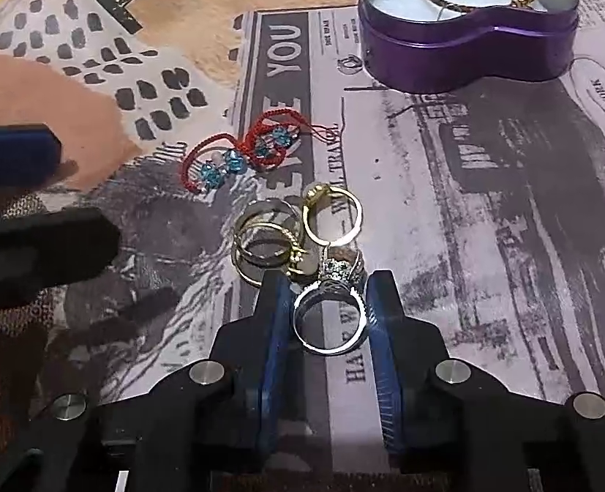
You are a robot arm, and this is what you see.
camera depth of the purple heart-shaped tin seen at (471, 51):
6.3 inches
shallower of point (358, 107) and point (245, 348):
Point (245, 348)
camera-to-point (7, 116) distance:
5.4 inches
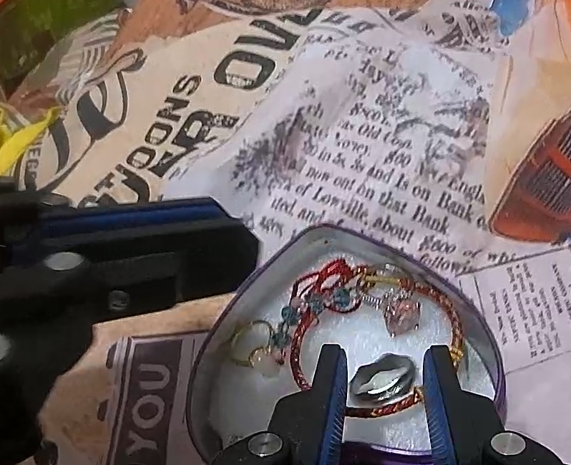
camera depth of the purple heart-shaped tin seen at (250, 311):
6.3 inches
shallower of point (25, 72) and point (149, 111):
Point (149, 111)
camera-to-point (323, 432) distance:
3.3 inches
